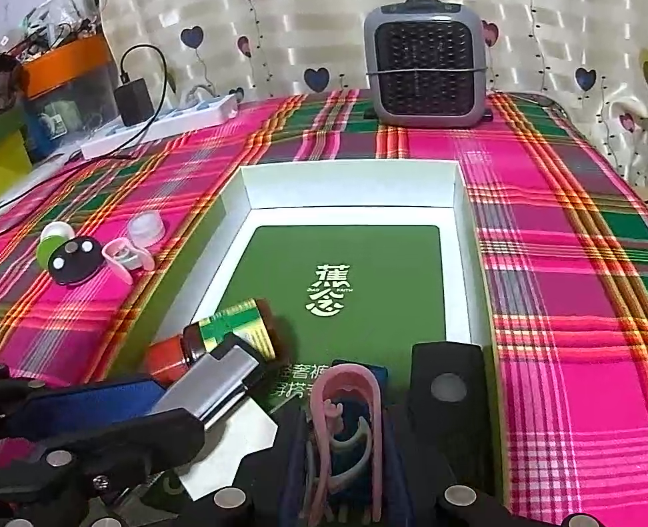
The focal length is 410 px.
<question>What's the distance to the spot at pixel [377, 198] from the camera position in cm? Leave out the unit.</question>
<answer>27.1</answer>
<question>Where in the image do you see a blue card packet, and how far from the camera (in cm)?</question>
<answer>no blue card packet visible</answer>
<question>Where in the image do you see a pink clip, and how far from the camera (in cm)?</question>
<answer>[345, 441], 11.7 cm</answer>
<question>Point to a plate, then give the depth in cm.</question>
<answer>not visible</answer>
